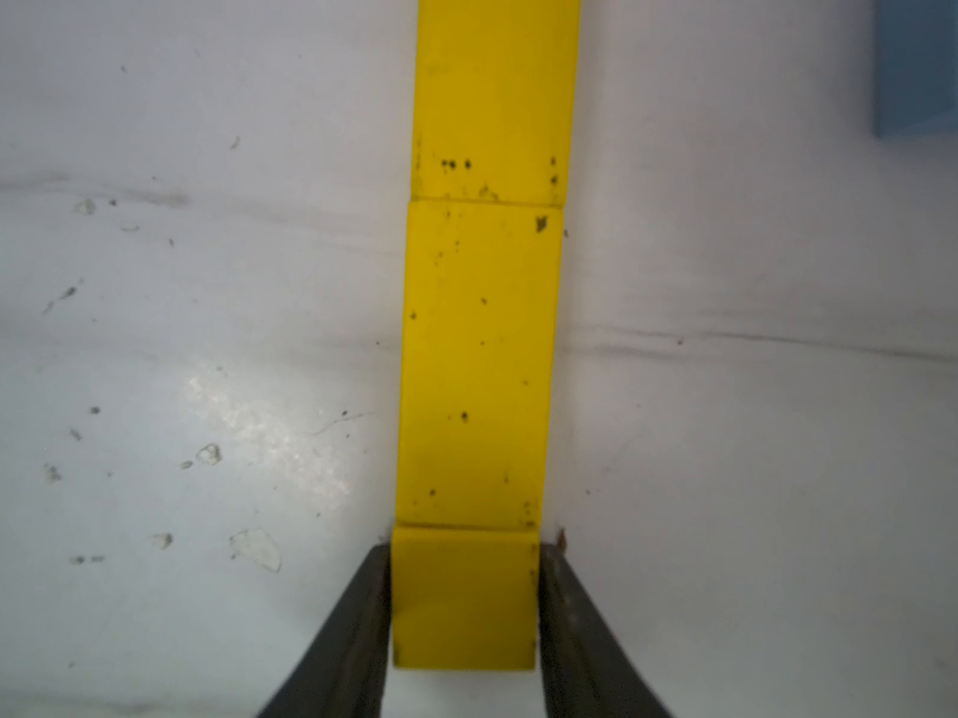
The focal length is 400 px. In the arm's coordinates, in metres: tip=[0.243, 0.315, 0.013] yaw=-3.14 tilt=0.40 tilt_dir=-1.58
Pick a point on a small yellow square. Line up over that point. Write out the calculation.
Small yellow square: pixel (463, 602)
Spot straight below the gripper: (464, 574)
Gap right in the picture ≈ -0.001 m
Gap up in the picture ≈ 0.002 m
Picture right, in the arm's axes = (cos(yaw), sin(yaw)) = (cos(-3.14), sin(-3.14)) = (-1.000, -0.002)
Picture up, in the arm's axes = (-sin(yaw), cos(yaw)) = (0.002, -1.000)
Move = gap right × picture right + gap up × picture up = -0.001 × (-1.000, -0.002) + 0.002 × (0.002, -1.000) = (0.001, -0.002) m
Target = tip + move = (0.243, 0.315) + (0.001, -0.002) = (0.244, 0.313) m
Distance to move = √(0.001² + (-0.002)²) = 0.002 m
Lined up before the move (within 0.02 m)? 0.002 < 0.02, so yes
